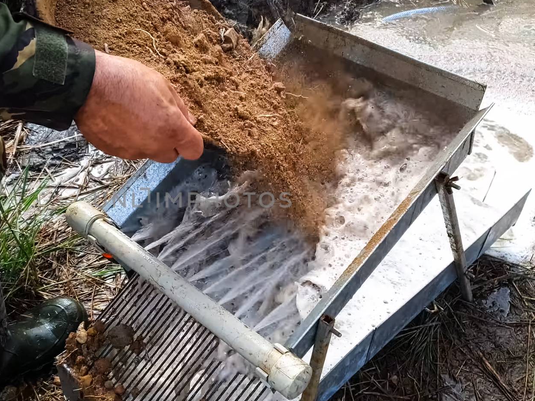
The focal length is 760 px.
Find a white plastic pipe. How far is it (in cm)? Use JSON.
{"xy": [194, 302], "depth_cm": 99.3}
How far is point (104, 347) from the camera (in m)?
1.119
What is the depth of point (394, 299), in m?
1.197
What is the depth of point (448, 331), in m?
1.362
